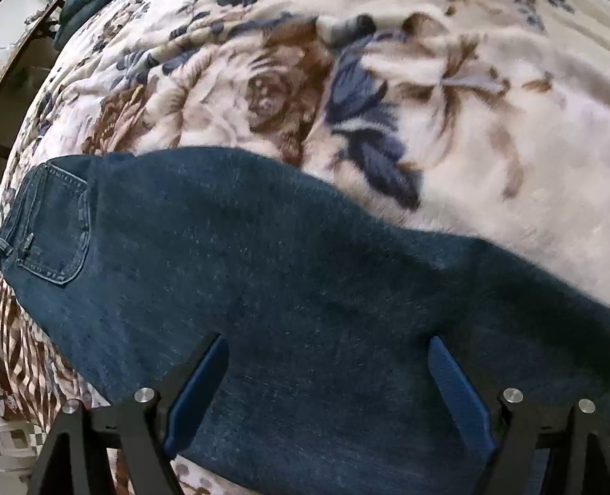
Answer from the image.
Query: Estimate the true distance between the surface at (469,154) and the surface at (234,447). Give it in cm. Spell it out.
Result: Twenty centimetres
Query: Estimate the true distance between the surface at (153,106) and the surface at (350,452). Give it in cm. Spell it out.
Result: Twenty-nine centimetres
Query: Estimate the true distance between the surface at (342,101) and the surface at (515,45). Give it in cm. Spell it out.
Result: Fourteen centimetres
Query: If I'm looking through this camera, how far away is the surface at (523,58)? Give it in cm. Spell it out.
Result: Twelve centimetres
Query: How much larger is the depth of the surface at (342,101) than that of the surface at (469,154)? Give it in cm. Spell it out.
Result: Three centimetres
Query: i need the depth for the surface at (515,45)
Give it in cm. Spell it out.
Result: Twelve centimetres
